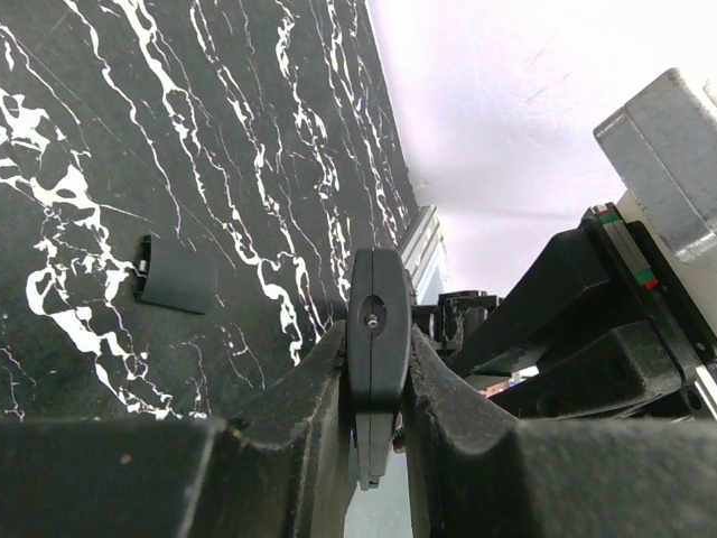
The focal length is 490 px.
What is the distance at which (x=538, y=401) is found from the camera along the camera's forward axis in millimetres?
167

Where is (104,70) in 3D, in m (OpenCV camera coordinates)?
(-0.137, -0.108, 0.268)

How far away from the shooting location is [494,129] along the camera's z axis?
2.304ft

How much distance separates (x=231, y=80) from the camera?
0.36 metres

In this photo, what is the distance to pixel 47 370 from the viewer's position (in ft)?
0.75

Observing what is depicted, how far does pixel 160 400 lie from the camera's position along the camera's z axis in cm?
28.6

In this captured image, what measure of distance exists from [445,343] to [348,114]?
0.910ft

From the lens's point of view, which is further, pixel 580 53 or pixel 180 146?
pixel 580 53

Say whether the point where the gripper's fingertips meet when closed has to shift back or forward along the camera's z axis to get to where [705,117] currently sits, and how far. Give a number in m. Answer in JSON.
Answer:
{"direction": "back", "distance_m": 0.050}

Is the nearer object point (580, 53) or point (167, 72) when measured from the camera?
point (167, 72)

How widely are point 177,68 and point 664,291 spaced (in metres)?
0.30

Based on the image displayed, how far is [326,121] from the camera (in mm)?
494

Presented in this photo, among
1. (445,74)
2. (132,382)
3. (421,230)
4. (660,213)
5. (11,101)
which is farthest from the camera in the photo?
(421,230)

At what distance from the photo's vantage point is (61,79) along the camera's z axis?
0.24m

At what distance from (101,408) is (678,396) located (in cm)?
25.8

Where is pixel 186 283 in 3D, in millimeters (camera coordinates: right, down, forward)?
(-106, 9, 306)

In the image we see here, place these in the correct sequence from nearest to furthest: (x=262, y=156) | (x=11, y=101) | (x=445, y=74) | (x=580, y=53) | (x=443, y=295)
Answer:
1. (x=11, y=101)
2. (x=262, y=156)
3. (x=443, y=295)
4. (x=580, y=53)
5. (x=445, y=74)

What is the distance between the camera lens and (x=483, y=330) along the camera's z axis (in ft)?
0.62

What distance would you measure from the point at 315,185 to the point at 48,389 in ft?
0.96

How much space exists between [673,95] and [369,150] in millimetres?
502

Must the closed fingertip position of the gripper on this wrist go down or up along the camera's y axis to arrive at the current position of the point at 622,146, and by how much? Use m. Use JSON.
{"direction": "up", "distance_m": 0.048}

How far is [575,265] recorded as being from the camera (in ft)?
0.50

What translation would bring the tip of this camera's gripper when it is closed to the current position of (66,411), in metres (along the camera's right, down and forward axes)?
(-0.145, 0.049, 0.087)

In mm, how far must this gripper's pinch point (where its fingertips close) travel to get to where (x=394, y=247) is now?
499

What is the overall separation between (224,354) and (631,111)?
0.29 m

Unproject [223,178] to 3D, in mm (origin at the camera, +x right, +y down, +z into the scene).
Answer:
(-95, -64, 348)

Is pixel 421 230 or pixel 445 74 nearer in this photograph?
pixel 445 74
